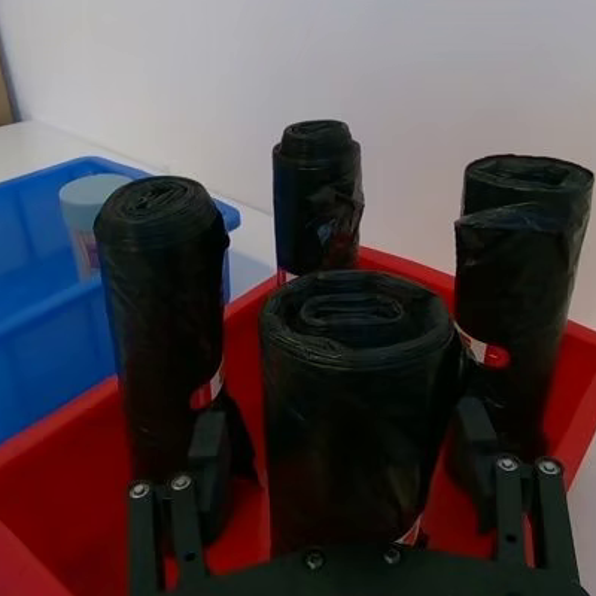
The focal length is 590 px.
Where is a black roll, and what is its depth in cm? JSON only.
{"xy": [364, 356], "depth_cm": 13.0}
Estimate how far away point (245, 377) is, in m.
0.32
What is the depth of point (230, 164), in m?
0.57
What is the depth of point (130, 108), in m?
0.63
